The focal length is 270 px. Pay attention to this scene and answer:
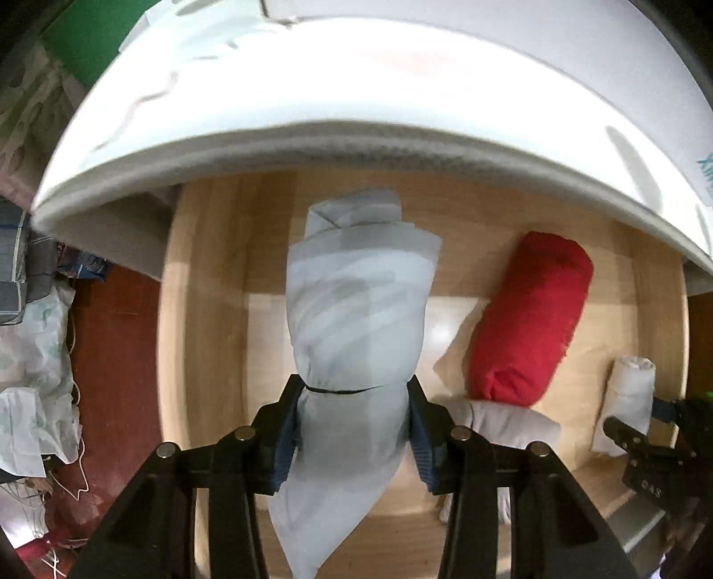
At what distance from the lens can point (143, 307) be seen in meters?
0.51

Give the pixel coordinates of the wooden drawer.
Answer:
(209, 285)

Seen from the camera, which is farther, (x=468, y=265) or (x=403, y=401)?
(x=468, y=265)

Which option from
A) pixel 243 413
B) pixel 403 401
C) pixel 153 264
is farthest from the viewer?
pixel 243 413

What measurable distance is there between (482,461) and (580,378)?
204mm

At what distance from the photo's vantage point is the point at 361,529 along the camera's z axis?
139 mm

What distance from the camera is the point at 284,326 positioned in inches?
6.99

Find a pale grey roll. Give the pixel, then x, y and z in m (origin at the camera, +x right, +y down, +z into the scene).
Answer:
[356,321], at (0.002, 0.006, 0.098)

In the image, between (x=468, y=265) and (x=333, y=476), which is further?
(x=468, y=265)

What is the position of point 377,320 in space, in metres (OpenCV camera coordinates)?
(0.009, 0.005, 0.099)

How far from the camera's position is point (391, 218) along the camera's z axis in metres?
0.11

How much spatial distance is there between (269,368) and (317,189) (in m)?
0.13

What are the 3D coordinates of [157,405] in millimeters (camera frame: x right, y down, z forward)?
(-452, 231, 485)

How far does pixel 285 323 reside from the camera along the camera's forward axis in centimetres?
17.8

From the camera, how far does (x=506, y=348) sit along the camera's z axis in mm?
138

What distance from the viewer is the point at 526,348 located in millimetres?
132

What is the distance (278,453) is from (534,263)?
180 mm

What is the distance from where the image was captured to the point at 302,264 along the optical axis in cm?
10.5
